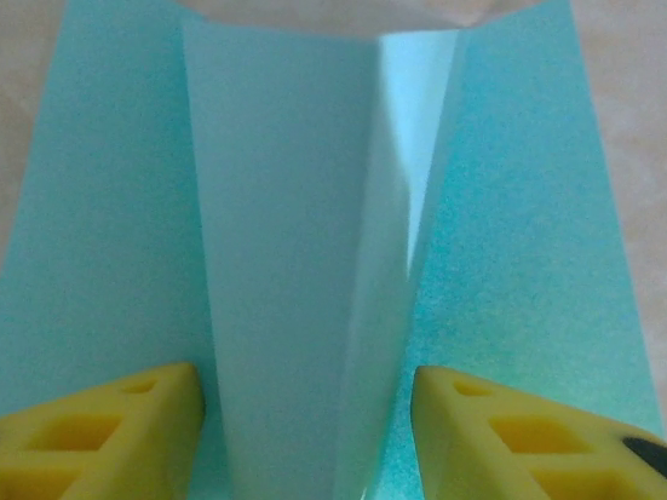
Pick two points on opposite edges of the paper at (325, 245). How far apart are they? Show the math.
Physical span ≈ 12.3 cm
Opposite edges: (15, 227), (625, 263)
Apparent span = √((625 − 15)² + (263 − 227)²) = 611 px
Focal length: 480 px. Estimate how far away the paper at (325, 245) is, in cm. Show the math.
Depth = focal length × physical span ÷ apparent span = 480 × 12.3 ÷ 611 = 9.7 cm
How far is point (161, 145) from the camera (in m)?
0.09
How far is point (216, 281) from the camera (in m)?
0.08
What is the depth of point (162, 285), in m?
0.09
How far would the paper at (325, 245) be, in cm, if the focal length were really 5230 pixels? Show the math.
Depth = focal length × physical span ÷ apparent span = 5230 × 12.3 ÷ 611 = 105.3 cm
